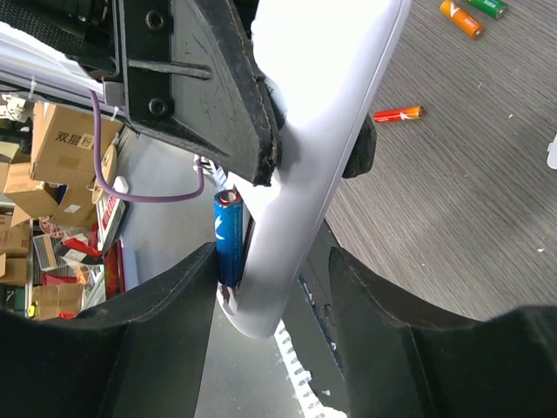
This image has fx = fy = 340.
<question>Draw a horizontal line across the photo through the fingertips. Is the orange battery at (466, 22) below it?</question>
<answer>no</answer>
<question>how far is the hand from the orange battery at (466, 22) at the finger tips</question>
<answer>241 millimeters</answer>
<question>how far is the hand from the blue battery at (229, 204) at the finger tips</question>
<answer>42 millimeters</answer>
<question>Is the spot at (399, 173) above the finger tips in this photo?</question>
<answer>yes</answer>
